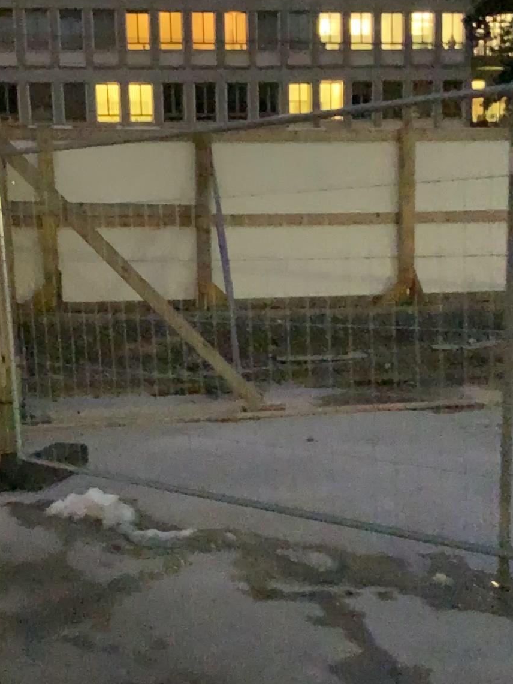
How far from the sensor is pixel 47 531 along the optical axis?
4.61 m

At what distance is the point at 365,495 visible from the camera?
4692 millimetres

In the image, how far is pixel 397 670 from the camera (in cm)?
313

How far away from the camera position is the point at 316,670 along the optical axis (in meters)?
3.14

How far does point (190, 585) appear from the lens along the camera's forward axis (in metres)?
3.90

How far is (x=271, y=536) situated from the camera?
14.6 ft

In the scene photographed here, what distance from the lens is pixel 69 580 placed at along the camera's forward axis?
13.1 feet

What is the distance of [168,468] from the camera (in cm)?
491

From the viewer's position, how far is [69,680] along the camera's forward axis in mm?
3101
